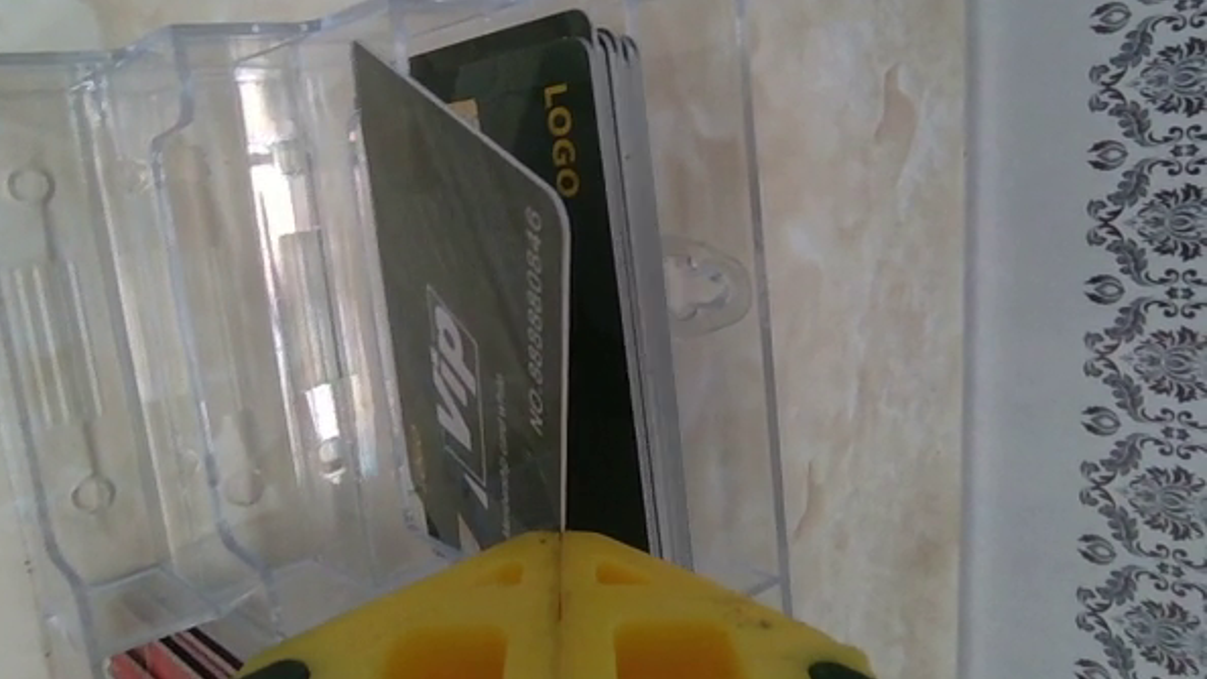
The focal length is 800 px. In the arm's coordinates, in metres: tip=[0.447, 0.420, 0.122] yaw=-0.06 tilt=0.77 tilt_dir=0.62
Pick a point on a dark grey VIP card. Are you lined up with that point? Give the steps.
Dark grey VIP card: at (466, 366)
Spot straight below the gripper: (272, 433)
Gap right in the picture: about 0.003 m
Gap up in the picture: about 0.022 m
Picture right, in the arm's axes = (cos(yaw), sin(yaw)) = (cos(-0.06), sin(-0.06)) = (0.998, -0.060)
Picture up, in the arm's axes = (-sin(yaw), cos(yaw)) = (0.060, 0.998)
Move = gap right * picture right + gap up * picture up = 0.003 * (0.998, -0.060) + 0.022 * (0.060, 0.998) = (0.004, 0.022) m
New position = tip + move = (0.447, 0.420) + (0.004, 0.022) = (0.451, 0.442) m
Distance to move = sqrt(0.004^2 + 0.022^2) = 0.022 m
Lined up (within 0.02 m)? 0.022 >= 0.02, so no
